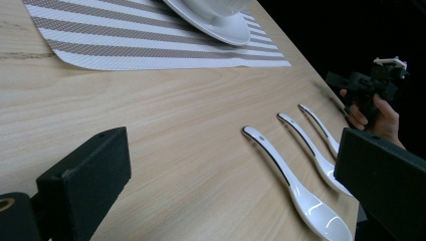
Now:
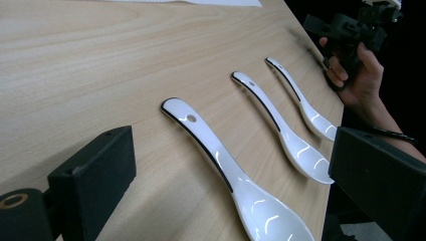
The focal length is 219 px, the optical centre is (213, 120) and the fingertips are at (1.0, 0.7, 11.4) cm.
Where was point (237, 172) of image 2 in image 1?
[291, 174]
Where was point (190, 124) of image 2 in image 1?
[261, 141]
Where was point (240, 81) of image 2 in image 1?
[284, 119]
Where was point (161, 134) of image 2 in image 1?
[244, 146]
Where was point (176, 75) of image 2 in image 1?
[246, 112]
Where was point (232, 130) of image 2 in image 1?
[283, 150]
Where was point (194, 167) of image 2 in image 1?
[263, 168]
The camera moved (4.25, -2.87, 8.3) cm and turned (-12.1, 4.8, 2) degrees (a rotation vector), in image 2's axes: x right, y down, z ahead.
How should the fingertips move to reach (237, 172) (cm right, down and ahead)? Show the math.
Same point in image 1: (291, 174)
Lens distortion: small
Without the rotation = (291, 174) rotated by (12.1, -4.8, -2) degrees = (270, 124)
Disparity in y = 124 - 172 = -48 px
Pixels from centre = 124 - 120 = 4 px
Depth = (focal length * move down - pixels from centre * move ahead) / disparity = (219 * (-2.87) - 4 * 8.3) / (-48) = (-628.53 - 33.2) / (-48) = -661.73 / (-48) = 13.8 cm
Right of the camera = (x - centre x) * depth / focal length = (237 - 213) * 13.8 / 219 = 1.5 cm
Down from the camera = (y - centre y) * depth / focal length = (172 - 120) * 13.8 / 219 = 3.3 cm
Offset = (right, down, depth) - fingertips = (1.5, 3.3, 13.8) - (1.0, 0.7, 11.4) = (0.5, 2.6, 2.4) cm
Is that point where the fingertips would close? no
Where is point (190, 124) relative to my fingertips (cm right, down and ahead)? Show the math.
Same point in image 1: (261, 141)
Lens distortion: small
Without the rotation = (261, 141) rotated by (12.1, -4.8, -2) degrees = (242, 93)
Disparity in x = 242 - 190 = 52 px
Pixels from centre = 242 - 213 = 29 px
Depth = (focal length * move right - pixels from centre * move ahead) / disparity = (219 * 4.25 - 29 * 8.3) / 52 = (930.75 - 240.7) / 52 = 690.05 / 52 = 13.3 cm
Right of the camera = (x - centre x) * depth / focal length = (190 - 213) * 13.3 / 219 = -1.4 cm
Down from the camera = (y - centre y) * depth / focal length = (124 - 120) * 13.3 / 219 = 0.2 cm
Offset = (right, down, depth) - fingertips = (-1.4, 0.2, 13.3) - (1.0, 0.7, 11.4) = (-2.4, -0.5, 1.9) cm
Is that point where the fingertips would close? no
